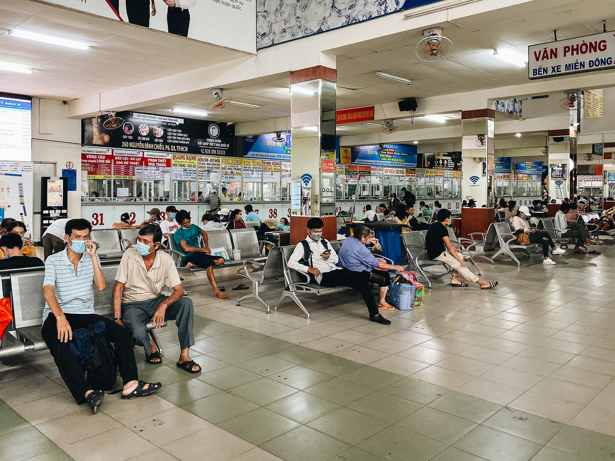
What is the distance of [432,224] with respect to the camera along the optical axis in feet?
26.5

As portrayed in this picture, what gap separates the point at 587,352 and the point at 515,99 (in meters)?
11.4

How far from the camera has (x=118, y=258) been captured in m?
6.96

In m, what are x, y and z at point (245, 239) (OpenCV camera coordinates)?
(-1.00, 0.14, 8.18)

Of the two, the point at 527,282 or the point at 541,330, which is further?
the point at 527,282

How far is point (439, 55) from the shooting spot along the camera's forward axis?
6.56 meters

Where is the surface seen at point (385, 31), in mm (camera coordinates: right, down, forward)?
(1022, -2615, 6722)

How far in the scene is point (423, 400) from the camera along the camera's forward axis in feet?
11.9

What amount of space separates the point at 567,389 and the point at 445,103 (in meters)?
9.59

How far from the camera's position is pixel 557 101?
48.4 ft

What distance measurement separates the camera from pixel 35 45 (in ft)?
25.0

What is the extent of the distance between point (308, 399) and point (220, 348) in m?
1.47

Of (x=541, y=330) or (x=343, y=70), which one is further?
(x=343, y=70)

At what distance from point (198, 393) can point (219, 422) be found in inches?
21.0

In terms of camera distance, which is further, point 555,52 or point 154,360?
point 555,52

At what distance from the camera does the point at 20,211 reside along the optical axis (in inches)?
445

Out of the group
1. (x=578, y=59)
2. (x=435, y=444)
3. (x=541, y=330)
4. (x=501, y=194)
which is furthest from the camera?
(x=501, y=194)

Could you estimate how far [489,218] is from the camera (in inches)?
475

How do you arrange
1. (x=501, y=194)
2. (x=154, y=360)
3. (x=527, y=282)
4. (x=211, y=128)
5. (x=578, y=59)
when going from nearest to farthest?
1. (x=154, y=360)
2. (x=578, y=59)
3. (x=527, y=282)
4. (x=211, y=128)
5. (x=501, y=194)

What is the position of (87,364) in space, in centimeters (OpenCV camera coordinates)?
(-159, 97, 364)

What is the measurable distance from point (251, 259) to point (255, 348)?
7.74 ft

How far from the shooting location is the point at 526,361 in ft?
14.7

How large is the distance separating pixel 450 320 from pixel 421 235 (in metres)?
2.90
